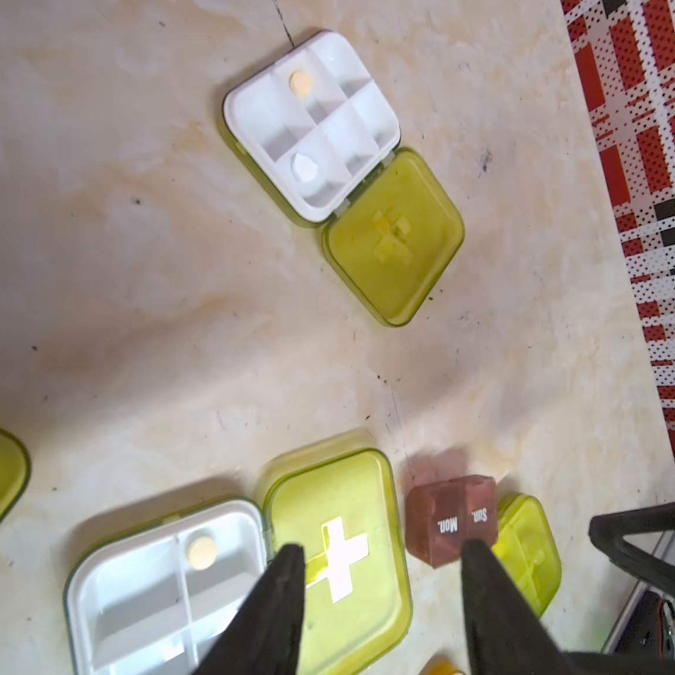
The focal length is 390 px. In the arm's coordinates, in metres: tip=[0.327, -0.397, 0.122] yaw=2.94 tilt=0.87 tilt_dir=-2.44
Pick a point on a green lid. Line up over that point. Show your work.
Green lid: pixel (330, 507)
Where the gripper would land: (250, 497)
Gap right in the picture: about 0.046 m
Gap up in the picture: about -0.011 m
Picture right, in the arm's axes = (cos(yaw), sin(yaw)) = (cos(2.94), sin(2.94)) = (-0.980, 0.200)
Picture up, in the arm's axes = (-sin(yaw), cos(yaw)) = (-0.200, -0.980)
Move = gap right * picture right + gap up * picture up = 0.046 * (-0.980, 0.200) + (-0.011) * (-0.200, -0.980) = (-0.043, 0.020) m
Target = tip + move = (0.327, -0.397) + (-0.043, 0.020) = (0.284, -0.377) m
Distance to move = sqrt((-0.043)^2 + 0.020^2) = 0.047 m
Lined up before the move (within 0.02 m)? 0.047 >= 0.02, so no
